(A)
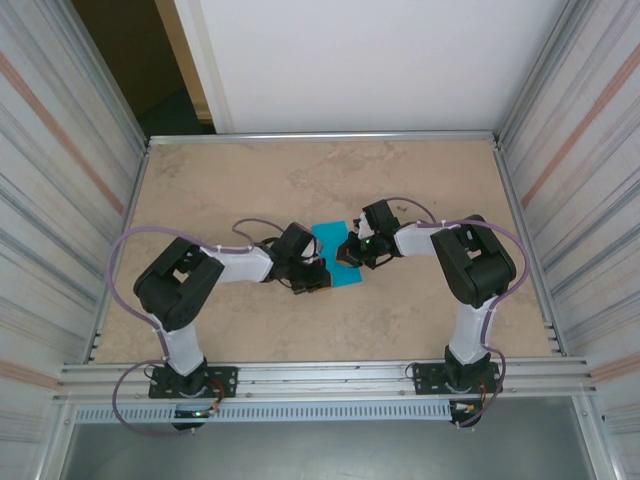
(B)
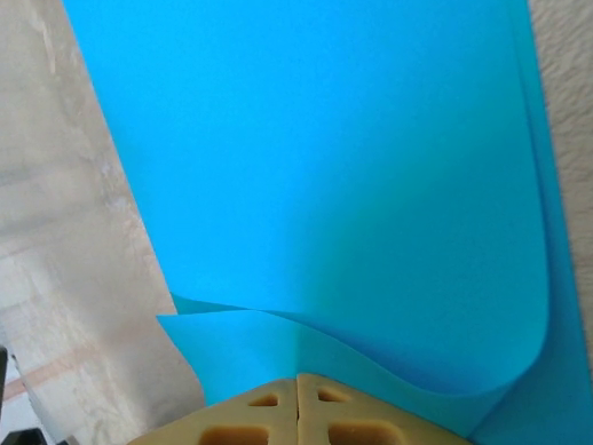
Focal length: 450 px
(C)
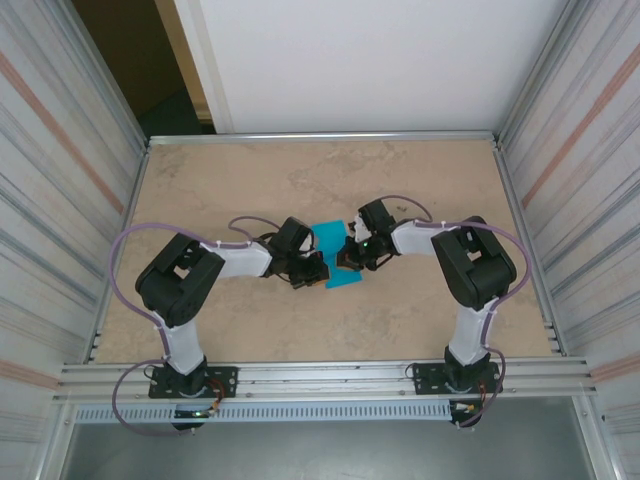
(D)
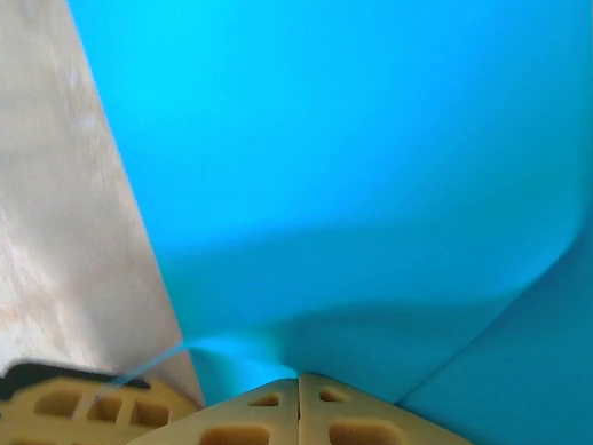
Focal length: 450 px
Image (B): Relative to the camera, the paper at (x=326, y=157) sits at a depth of 0.068 metres.
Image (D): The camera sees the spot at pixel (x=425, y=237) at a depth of 0.063 metres.
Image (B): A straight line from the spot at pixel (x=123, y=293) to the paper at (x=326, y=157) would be 0.121 metres long.
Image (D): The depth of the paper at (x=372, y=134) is 0.063 metres.
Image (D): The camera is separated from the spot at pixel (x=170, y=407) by 0.127 metres.
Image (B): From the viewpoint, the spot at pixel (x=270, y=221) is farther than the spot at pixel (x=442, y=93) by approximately 0.032 metres.
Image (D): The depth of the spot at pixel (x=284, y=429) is 0.069 metres.
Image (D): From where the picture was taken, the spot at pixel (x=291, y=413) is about 0.074 metres away.
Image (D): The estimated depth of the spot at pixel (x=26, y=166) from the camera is 0.169 metres.
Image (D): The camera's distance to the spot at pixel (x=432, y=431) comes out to 0.067 metres.
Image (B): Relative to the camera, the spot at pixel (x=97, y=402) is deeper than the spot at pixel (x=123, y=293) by 0.106 metres.
